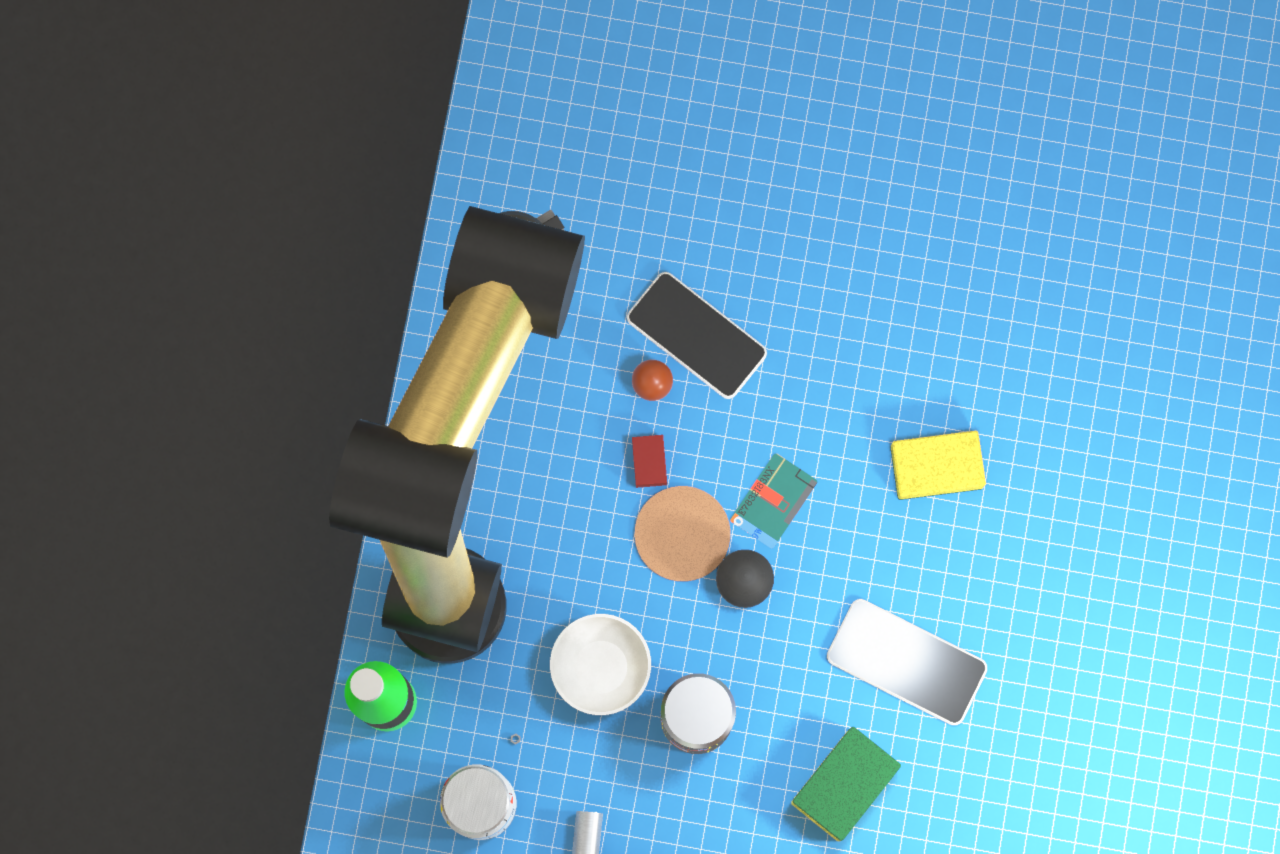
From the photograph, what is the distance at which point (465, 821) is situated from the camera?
2895mm

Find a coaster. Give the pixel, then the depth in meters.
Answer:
(682, 533), 3.042 meters

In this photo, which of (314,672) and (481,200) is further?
(314,672)

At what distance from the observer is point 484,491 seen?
3.054 m

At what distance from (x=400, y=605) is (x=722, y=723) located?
1.103ft

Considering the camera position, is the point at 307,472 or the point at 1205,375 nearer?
the point at 1205,375

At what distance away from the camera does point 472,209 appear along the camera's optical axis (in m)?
2.452

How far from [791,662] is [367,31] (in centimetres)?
118.3

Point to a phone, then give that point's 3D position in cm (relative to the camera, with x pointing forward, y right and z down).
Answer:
[696,335], at (307.2, 5.9, -9.5)

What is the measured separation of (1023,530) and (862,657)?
0.214 m

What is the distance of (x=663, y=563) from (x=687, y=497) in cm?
7.3

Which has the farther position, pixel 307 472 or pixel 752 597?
pixel 307 472

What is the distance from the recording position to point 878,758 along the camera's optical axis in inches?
116.82

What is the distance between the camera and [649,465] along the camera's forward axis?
3.038 metres

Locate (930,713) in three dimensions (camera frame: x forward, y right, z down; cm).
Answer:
(300.8, 29.5, 29.1)

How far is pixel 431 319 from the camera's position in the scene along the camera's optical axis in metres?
3.084

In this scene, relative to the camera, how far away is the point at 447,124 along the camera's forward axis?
10.230 feet

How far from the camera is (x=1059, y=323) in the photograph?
308.1 cm

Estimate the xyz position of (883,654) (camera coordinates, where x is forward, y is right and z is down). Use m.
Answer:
(3.017, 0.248, 0.232)
